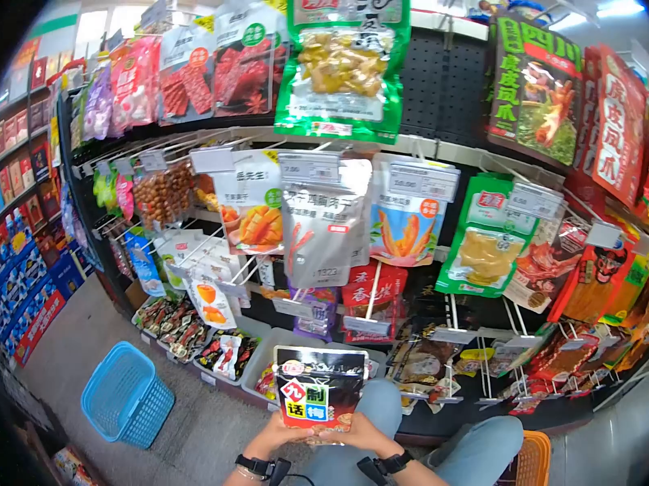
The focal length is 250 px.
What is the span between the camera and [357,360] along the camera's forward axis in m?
0.38

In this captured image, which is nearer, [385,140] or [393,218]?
[385,140]

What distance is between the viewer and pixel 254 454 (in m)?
0.33

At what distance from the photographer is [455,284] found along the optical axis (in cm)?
42.6

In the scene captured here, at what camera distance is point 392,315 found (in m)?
0.63

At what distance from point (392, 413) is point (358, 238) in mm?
426

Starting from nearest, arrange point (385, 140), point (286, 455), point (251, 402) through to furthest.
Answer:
point (385, 140)
point (286, 455)
point (251, 402)

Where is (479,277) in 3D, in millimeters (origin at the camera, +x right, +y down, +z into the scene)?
(285, 64, 396)

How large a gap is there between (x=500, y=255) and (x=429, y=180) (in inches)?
8.84

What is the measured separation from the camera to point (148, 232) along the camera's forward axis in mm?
558

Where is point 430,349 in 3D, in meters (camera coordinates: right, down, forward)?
(0.228, 0.234, 0.479)

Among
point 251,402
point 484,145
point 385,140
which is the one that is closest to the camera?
point 385,140

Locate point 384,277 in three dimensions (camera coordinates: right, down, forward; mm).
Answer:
(141, 82, 574)

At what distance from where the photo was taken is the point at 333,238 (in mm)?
373

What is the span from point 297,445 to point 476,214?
0.98 metres

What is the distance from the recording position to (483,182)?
0.34 metres

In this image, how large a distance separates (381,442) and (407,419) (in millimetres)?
629

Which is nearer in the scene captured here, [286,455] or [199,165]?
[199,165]

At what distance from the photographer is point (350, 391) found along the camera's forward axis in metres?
0.36

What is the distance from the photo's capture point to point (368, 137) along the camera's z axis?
348 millimetres

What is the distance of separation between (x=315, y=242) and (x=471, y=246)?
10.30 inches

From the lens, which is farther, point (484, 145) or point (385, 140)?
point (484, 145)

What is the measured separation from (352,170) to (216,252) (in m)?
0.50
